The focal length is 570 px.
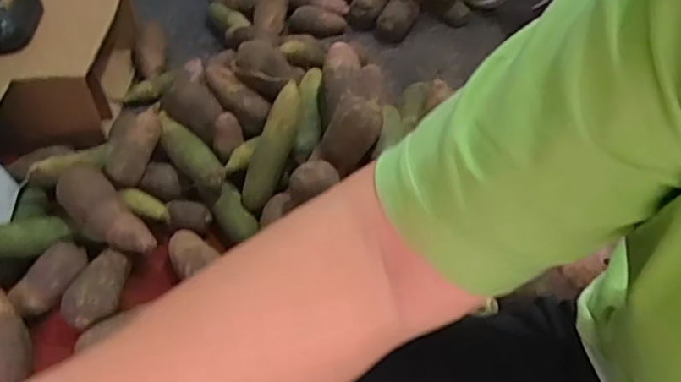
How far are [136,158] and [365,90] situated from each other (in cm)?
39.6

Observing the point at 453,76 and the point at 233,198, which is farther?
the point at 453,76

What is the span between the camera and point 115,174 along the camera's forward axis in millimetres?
903

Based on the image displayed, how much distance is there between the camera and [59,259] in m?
0.81

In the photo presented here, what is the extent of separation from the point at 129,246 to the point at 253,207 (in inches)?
7.97

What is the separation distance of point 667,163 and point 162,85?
3.630ft

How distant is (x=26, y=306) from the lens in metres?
0.79

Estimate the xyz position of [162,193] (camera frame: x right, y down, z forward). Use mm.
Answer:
(-298, 5, 928)

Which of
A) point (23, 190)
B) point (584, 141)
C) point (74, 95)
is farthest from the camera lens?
point (74, 95)

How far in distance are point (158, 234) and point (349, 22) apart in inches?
27.35

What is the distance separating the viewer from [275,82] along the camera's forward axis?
3.177 ft

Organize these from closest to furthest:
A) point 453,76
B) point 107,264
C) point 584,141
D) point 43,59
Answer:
point 584,141
point 107,264
point 453,76
point 43,59

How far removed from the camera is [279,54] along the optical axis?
3.319 ft

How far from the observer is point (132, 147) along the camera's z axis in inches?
36.15

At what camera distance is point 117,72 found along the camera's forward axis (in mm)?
1344

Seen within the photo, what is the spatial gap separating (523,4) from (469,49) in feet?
0.68

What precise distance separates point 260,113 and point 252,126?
0.03 m

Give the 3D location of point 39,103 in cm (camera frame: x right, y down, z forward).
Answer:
(-55.0, -16.0, 100.1)

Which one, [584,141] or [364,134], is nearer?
[584,141]

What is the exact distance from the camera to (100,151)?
910 millimetres

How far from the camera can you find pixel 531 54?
23.2 centimetres

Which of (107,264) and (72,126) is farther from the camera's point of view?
(72,126)

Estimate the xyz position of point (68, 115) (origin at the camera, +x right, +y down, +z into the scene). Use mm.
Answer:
(-520, -145, 1049)
